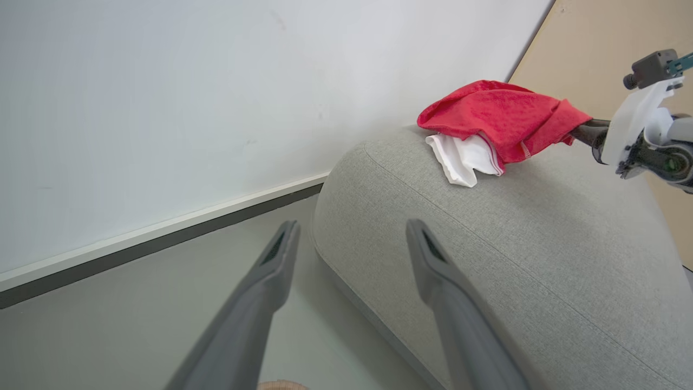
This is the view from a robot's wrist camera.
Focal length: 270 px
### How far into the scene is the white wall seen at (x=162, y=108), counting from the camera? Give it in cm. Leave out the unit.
39

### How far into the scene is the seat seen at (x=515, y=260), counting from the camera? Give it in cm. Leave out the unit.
30

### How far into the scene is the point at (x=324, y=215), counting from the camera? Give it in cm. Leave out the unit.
46

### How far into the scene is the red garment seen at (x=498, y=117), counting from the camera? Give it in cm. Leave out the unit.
38

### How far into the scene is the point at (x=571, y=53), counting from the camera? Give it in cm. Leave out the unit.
106

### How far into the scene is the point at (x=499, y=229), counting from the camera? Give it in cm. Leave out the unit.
32

